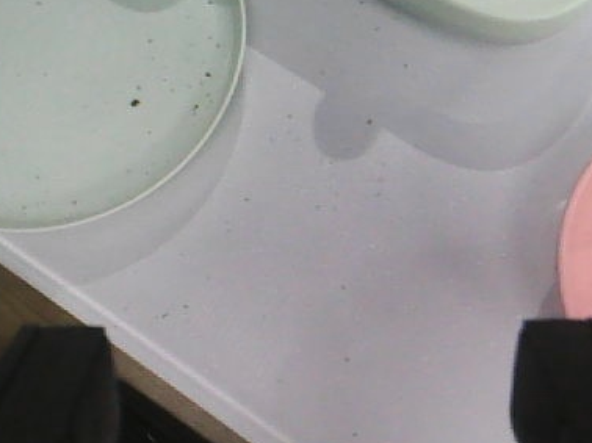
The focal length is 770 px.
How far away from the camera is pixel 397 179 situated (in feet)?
1.14

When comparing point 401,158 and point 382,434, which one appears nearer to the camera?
point 382,434

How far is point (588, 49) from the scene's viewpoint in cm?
35.5

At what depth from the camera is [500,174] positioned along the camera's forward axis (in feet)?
1.13

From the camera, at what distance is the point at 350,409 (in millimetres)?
324

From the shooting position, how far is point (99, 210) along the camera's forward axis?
0.34 meters

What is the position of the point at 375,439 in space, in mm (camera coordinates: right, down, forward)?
(32, 88, 321)

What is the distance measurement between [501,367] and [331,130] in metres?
0.13

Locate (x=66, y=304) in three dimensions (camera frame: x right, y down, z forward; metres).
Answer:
(-0.102, 0.036, 0.346)

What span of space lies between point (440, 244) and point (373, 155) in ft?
0.17

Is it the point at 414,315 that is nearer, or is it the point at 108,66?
the point at 414,315

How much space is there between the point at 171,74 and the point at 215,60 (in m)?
0.02

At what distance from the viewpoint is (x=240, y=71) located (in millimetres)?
362

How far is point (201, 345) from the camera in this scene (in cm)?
33.4

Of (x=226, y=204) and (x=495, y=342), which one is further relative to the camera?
(x=226, y=204)

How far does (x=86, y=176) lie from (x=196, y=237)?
5.8cm

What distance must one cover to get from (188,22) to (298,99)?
2.59 inches

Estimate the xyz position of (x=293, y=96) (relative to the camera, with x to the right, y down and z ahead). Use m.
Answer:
(-0.001, -0.059, 0.359)

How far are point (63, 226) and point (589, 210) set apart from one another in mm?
213

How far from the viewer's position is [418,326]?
0.33 meters

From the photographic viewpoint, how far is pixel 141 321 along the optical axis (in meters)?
0.34
